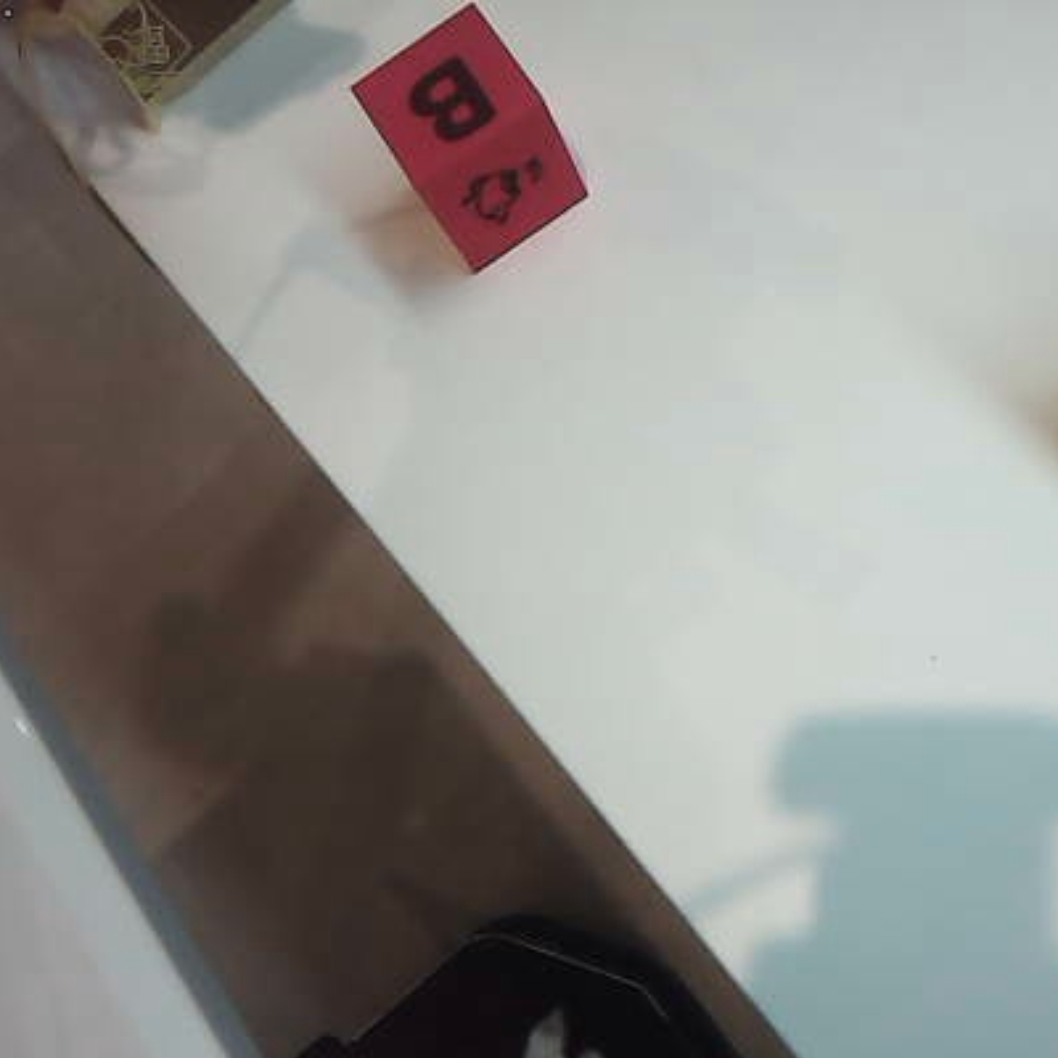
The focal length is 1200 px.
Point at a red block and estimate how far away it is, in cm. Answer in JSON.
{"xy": [453, 107], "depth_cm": 38.7}
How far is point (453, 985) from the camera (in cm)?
101.5
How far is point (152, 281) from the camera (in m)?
1.454
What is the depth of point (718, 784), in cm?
35.7
